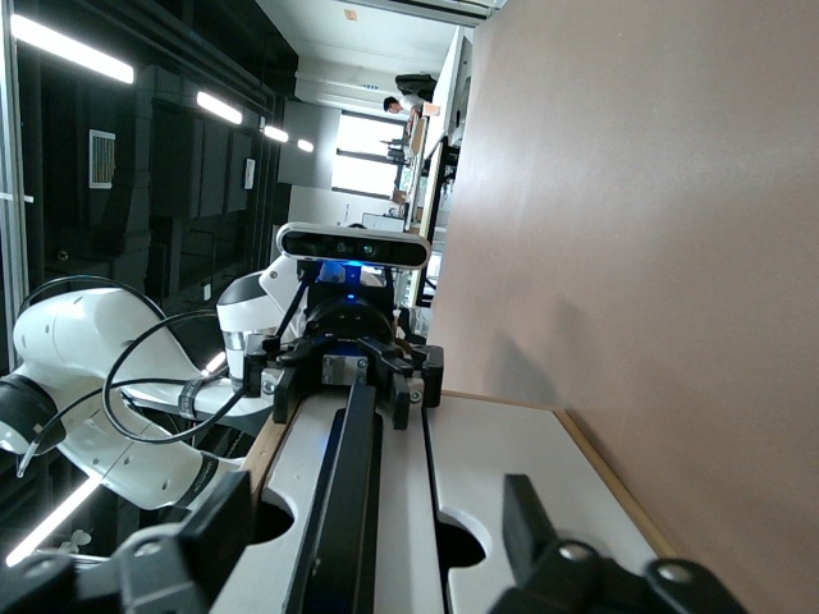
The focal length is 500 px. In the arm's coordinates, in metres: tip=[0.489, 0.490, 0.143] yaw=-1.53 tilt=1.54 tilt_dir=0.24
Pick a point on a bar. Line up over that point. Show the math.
Bar: at (339, 513)
Spot straight below the gripper: (794, 541)
Offset right in the picture ~ -0.008 m
Offset up in the picture ~ -0.004 m
Picture right, in the arm's axes = (cos(yaw), sin(yaw)) = (cos(-1.53), sin(-1.53)) = (0.041, -0.999)
Picture up, in the arm's axes = (-sin(yaw), cos(yaw)) = (0.999, 0.041)
Move = offset right * picture right + offset up * picture up = -0.008 * (0.041, -0.999) + (-0.004) * (0.999, 0.041) = (-0.004, 0.008) m
Goal = tip + move = (0.489, 0.490) + (-0.004, 0.008) = (0.485, 0.498) m
Length of the move = sqrt((-0.004)**2 + 0.008**2) = 0.009 m
Already lined up (within 0.02 m)? 0.009 < 0.02, so yes
